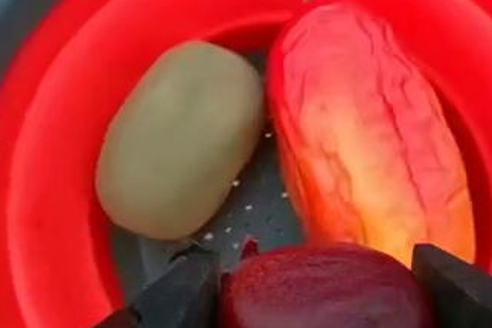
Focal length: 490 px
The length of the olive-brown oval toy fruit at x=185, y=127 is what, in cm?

Best guess, 6.7 centimetres.

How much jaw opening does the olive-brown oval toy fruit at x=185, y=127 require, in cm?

Approximately 4.3 centimetres.

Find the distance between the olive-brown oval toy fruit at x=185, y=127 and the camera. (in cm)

About 15.6 centimetres.

